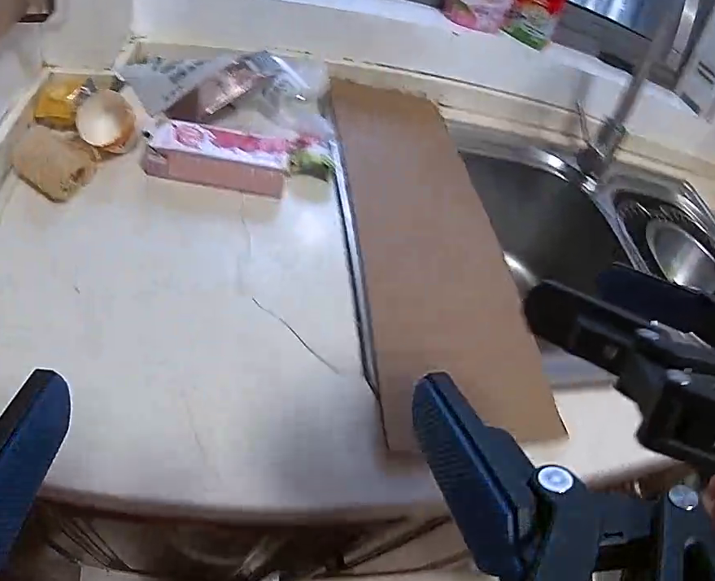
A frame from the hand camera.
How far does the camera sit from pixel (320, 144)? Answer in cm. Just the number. 57.8
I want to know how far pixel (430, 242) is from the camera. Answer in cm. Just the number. 51.7
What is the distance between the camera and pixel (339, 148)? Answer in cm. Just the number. 58.7
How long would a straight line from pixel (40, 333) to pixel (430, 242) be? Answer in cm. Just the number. 37.7
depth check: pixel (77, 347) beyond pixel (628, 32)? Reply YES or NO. NO
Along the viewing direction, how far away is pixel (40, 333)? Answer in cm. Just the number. 32.0
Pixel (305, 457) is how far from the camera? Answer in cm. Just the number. 33.2
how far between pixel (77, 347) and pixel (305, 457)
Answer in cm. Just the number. 18.3
